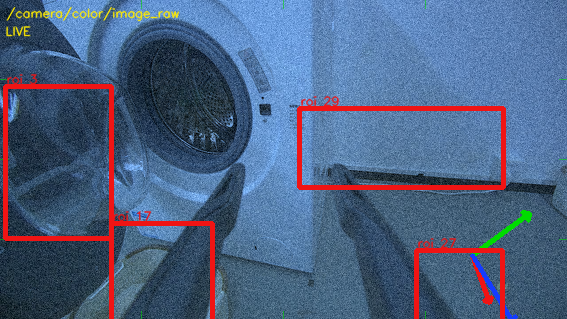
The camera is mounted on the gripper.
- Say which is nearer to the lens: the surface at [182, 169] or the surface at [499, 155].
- The surface at [182, 169]
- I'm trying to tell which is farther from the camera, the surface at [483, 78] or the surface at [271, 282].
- The surface at [483, 78]
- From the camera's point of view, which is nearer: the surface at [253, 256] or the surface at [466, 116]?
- The surface at [253, 256]
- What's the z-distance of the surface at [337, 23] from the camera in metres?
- 0.744 meters
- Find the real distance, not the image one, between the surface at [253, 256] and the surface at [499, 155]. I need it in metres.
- 0.966 meters
